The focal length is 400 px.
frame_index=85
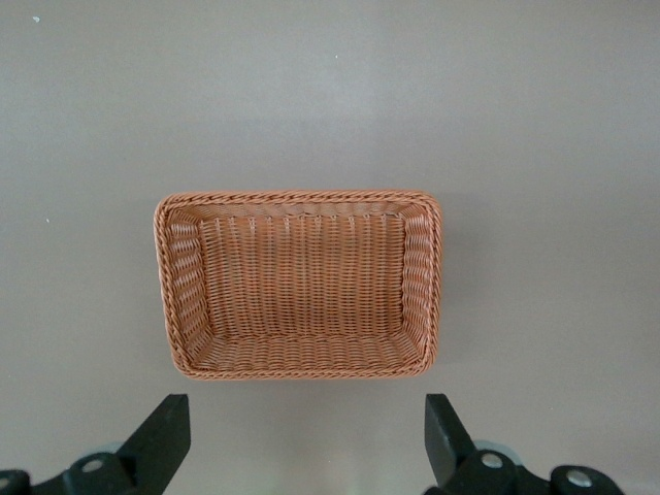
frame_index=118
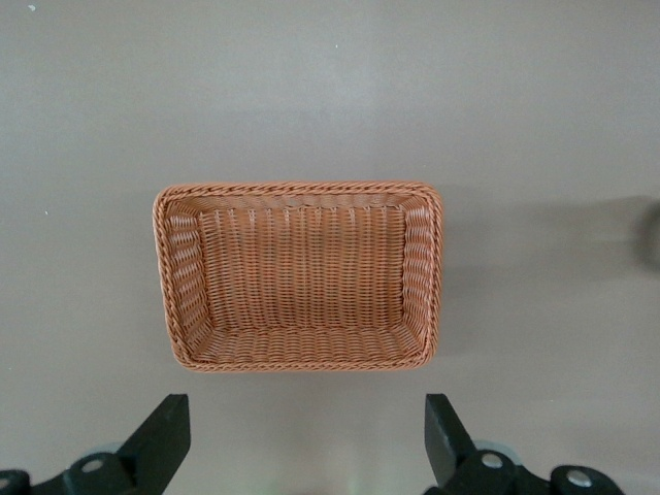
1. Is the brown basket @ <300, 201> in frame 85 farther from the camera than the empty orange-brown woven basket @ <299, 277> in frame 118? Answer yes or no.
No
